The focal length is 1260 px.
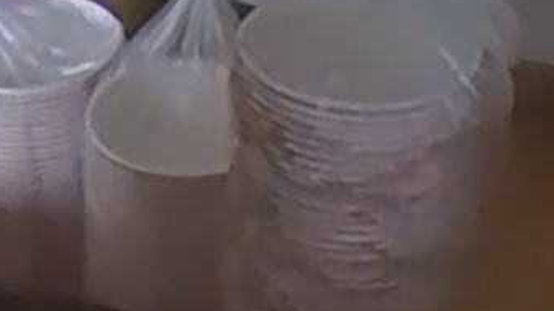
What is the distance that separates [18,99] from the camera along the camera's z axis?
1.092 meters

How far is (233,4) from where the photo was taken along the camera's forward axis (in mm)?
1018

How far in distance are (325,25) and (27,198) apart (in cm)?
39.9

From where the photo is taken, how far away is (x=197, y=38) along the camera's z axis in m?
1.043

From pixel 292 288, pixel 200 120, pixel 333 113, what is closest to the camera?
pixel 333 113

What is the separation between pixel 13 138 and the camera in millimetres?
1110

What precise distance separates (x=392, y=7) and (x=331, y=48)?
52 mm

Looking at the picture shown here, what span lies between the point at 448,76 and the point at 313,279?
17.0 cm

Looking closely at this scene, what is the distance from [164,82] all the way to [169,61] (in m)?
0.019

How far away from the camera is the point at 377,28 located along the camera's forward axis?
0.836 metres

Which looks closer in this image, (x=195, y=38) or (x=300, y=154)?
(x=300, y=154)

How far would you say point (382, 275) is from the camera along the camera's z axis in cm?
85.1

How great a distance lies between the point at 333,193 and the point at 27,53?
0.415 metres

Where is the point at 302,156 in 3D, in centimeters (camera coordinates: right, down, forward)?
(1.6, 0.1, 81.3)

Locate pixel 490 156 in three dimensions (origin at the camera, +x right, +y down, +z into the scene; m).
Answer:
(0.141, 0.001, 0.826)

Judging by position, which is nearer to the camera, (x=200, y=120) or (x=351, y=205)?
(x=351, y=205)

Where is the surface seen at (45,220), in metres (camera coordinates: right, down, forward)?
(-0.207, 0.058, 1.148)

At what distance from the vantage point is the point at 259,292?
2.877 feet

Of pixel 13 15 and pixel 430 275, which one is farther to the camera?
pixel 13 15

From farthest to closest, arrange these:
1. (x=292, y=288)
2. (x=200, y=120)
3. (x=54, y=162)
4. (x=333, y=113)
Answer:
(x=54, y=162) > (x=200, y=120) > (x=292, y=288) > (x=333, y=113)

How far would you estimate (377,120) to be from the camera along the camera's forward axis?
77.5 centimetres

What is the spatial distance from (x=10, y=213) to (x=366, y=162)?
18.50 inches

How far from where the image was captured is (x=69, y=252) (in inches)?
44.96
